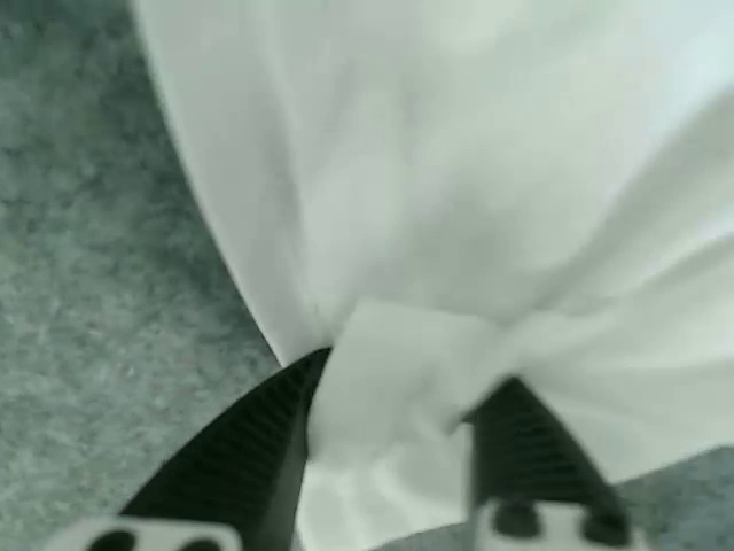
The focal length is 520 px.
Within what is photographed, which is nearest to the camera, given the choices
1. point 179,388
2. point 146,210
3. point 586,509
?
point 586,509

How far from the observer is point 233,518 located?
81 mm

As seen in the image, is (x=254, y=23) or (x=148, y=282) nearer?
(x=254, y=23)

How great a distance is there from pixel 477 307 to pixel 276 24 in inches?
2.78

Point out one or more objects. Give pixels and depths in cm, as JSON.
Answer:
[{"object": "white shirt", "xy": [460, 206], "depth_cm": 10.7}]

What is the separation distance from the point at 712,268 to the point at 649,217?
0.73 inches

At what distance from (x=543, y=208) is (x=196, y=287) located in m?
0.075

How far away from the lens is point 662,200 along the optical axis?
0.352ft

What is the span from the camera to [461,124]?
0.100 m

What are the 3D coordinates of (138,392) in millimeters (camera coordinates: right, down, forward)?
(-54, 27, 123)

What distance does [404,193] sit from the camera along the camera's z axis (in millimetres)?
105

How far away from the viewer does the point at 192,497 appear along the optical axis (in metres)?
0.083

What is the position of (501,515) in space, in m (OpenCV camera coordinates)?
(0.020, 0.035, 0.076)

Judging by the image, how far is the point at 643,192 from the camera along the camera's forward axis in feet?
0.351

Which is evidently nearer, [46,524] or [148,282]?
[148,282]

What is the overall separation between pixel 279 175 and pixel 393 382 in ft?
0.178

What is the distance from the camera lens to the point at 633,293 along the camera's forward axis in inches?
4.54

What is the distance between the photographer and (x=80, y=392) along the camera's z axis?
123mm
